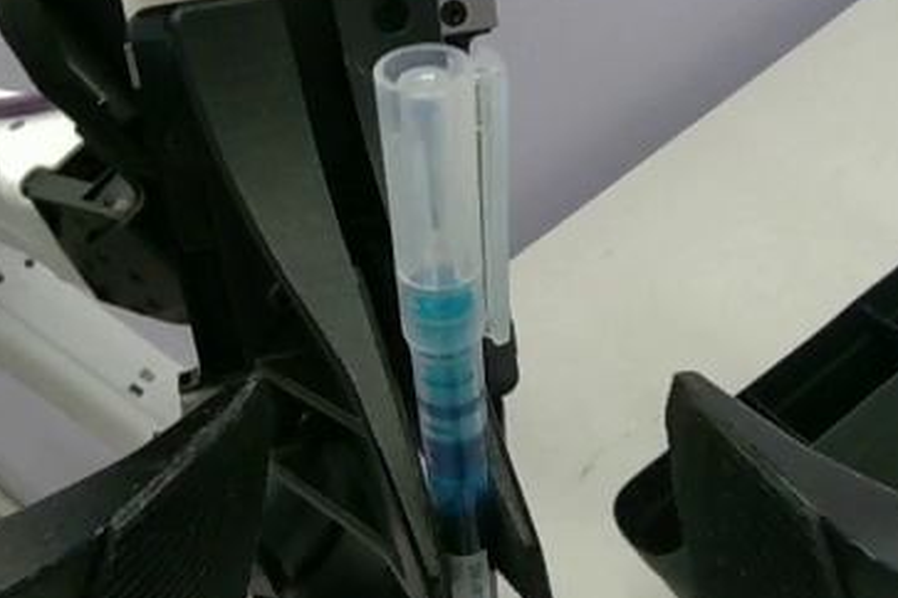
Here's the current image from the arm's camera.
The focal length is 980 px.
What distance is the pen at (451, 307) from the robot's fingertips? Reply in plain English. The pen at (451, 307) is located 2.7 cm from the end effector's fingertips.
